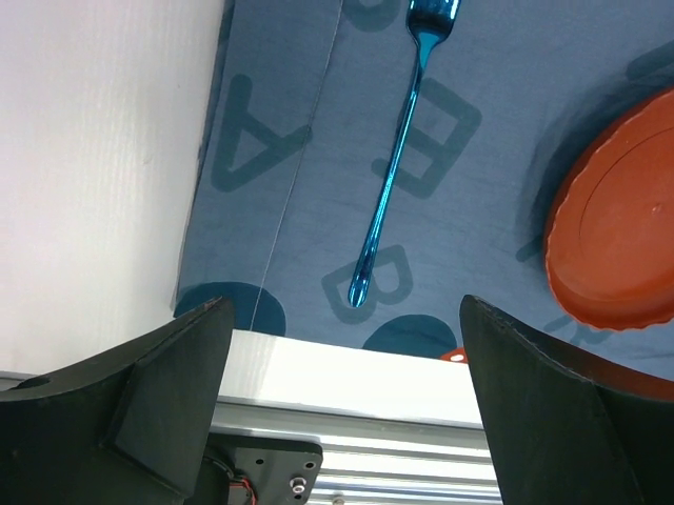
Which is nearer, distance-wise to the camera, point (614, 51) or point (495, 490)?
point (614, 51)

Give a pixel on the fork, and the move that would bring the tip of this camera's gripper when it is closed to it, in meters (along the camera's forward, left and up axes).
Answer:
(392,169), offset (0.082, -0.027, 0.066)

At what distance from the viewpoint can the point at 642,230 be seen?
270 mm

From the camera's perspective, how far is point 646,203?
26.0 centimetres

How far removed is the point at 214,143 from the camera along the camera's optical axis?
21.3cm

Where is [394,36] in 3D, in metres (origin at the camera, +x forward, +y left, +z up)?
(0.201, -0.026, 0.107)

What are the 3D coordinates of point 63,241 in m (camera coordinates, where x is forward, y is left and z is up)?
(0.228, 0.156, 0.007)

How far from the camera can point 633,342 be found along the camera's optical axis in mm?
322

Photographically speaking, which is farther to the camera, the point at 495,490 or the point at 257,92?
the point at 495,490

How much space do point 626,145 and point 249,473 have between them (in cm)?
35.2

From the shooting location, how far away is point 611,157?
0.239 metres

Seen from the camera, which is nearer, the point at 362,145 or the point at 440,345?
the point at 362,145

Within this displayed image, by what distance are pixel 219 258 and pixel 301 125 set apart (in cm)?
9.1

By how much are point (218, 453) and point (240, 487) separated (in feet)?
0.159

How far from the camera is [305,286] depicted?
261 millimetres

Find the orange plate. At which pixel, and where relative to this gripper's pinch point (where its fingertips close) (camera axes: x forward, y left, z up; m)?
(621,221), offset (0.115, -0.181, 0.040)

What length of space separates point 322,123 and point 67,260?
165 mm

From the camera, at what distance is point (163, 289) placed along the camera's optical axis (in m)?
0.250

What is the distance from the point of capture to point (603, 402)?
0.214 feet
